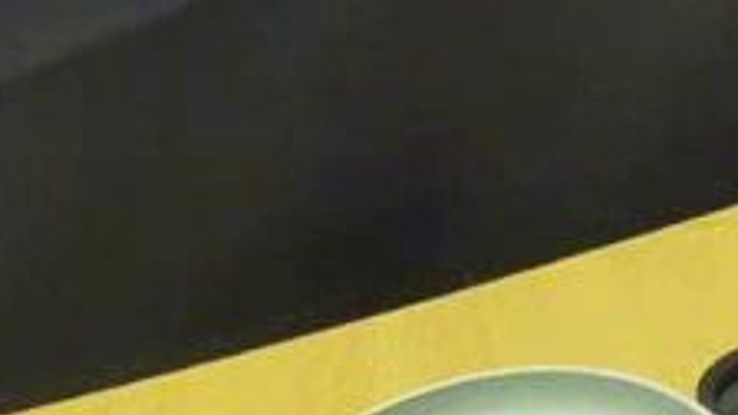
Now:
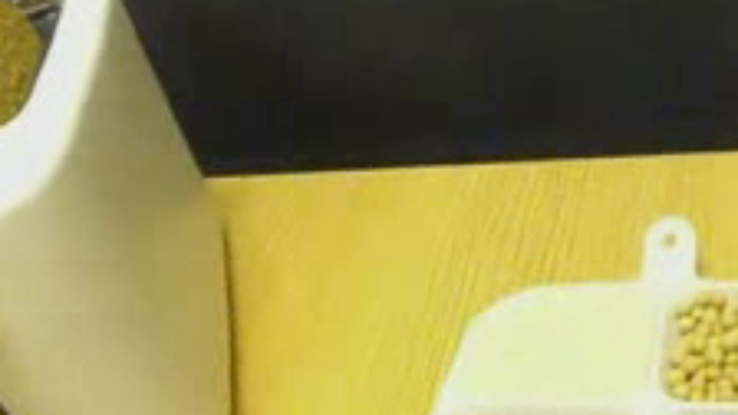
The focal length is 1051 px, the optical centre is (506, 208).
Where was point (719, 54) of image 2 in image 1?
[66, 303]
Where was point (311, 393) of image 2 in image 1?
out of view
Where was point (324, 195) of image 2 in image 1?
out of view
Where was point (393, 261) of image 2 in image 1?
out of view
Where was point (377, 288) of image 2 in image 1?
out of view
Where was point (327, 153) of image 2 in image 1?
out of view
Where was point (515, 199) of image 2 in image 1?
out of view
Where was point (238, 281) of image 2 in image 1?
out of view
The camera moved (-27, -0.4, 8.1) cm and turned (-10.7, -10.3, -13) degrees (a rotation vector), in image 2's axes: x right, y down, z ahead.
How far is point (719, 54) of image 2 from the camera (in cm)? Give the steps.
Match in image 1: (66, 303)
Lens distortion: too large to triangulate
Depth ≈ 56.0 cm
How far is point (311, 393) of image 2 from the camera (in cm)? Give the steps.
Match in image 1: out of view, so can't triangulate
Depth ≈ 42.1 cm
